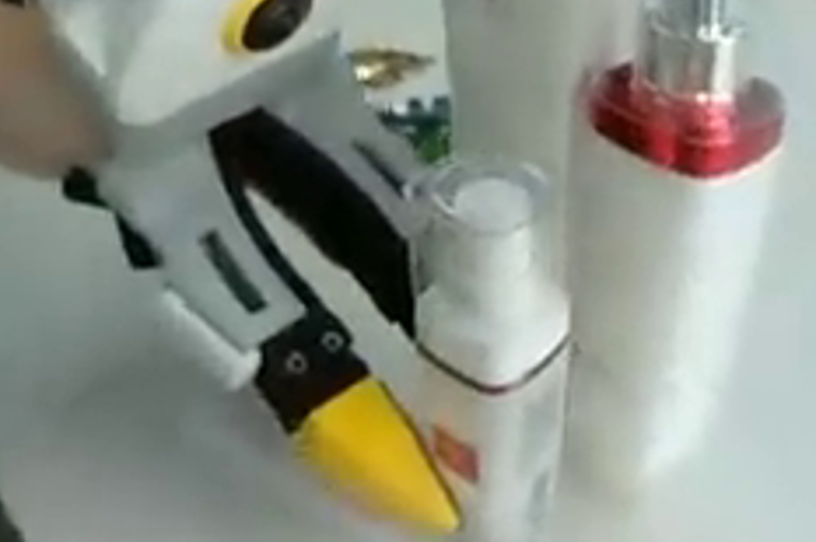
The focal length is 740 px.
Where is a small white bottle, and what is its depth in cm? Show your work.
Location: (492, 302)
Edges: (422, 356), (569, 356)
Apparent size = 569 - 422 = 147 px
Physical size ≈ 3.2 cm
Distance from the camera = focal length * physical size / apparent size = 740 * 3.2 / 147 = 16.1 cm
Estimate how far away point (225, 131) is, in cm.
20.5
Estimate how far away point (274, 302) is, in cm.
19.0
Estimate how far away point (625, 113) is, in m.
0.151
